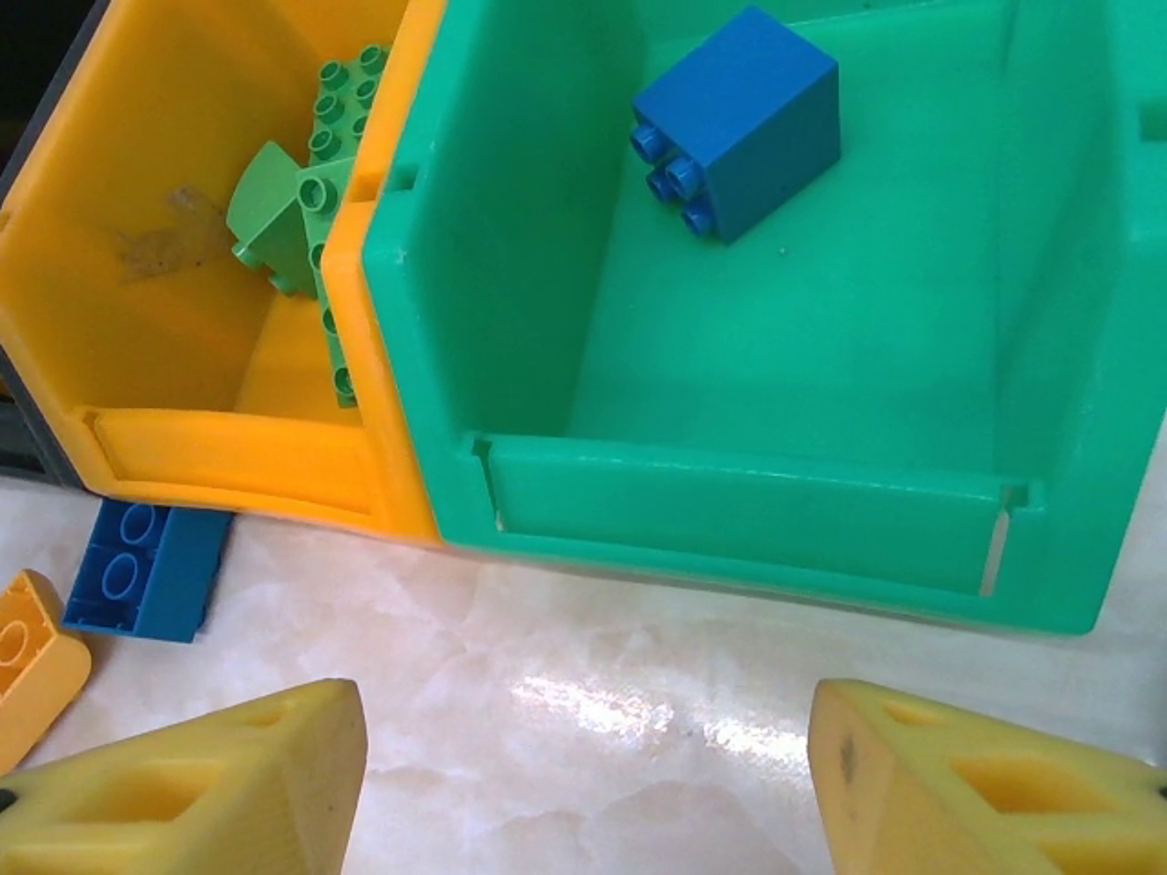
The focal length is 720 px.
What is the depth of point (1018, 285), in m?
0.143
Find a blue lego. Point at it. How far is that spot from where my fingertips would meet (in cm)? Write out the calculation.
Where the fingertips would meet: at (588, 716), depth ≈ 9.3 cm
Blue lego: at (735, 132), depth ≈ 16.4 cm
Forward = object depth - fingertip depth = 16.4 - 9.3 = 7.1 cm
Right of the fingertips ≈ 3.4 cm
Down from the fingertips ≈ -10.7 cm
Total distance = sqrt(forward^2 + right^2 + down^2) = sqrt(7.1^2 + 3.4^2 + (-10.7)^2) = 13.3 cm
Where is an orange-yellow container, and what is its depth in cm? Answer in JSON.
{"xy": [175, 374], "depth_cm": 21.4}
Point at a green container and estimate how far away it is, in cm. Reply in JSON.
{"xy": [881, 401], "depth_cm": 16.2}
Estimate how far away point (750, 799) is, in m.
0.147
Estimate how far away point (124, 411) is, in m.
0.187
